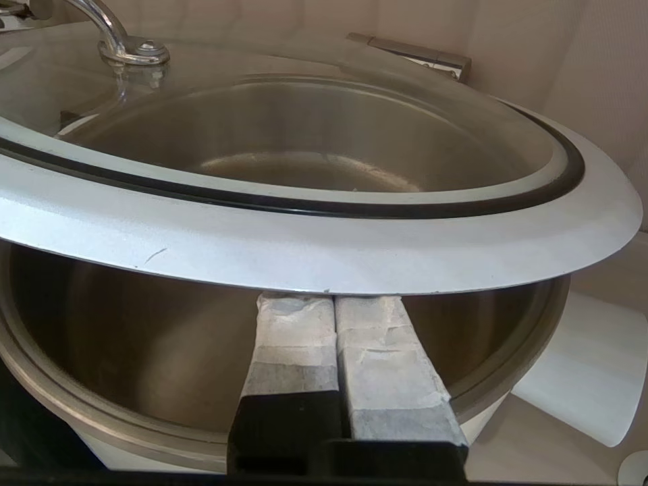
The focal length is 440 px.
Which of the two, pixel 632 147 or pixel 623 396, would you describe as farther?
pixel 632 147

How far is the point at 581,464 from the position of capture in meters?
0.262

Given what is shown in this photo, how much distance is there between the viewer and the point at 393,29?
1.252 feet

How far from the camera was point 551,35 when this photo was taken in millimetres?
335

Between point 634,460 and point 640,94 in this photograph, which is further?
point 640,94

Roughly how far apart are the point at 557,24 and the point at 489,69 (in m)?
0.054

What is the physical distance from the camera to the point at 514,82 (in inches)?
14.25

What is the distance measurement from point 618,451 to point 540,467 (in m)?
0.051

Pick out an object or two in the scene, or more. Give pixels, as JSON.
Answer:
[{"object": "pot", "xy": [59, 398]}, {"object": "lid", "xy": [262, 242]}]

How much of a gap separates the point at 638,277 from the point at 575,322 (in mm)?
207

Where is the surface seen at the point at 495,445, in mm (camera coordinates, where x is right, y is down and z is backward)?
(102, 122, -267)

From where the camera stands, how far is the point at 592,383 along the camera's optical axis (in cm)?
19.6

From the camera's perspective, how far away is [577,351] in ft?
0.656

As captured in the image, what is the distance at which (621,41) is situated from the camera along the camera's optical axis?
319 millimetres

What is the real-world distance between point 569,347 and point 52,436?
0.937 feet

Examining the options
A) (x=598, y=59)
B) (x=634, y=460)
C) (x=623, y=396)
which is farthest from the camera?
(x=598, y=59)

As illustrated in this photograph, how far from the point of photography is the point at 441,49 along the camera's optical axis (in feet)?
1.228

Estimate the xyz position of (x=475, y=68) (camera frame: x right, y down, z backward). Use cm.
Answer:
(12.5, -14.5, -36.9)
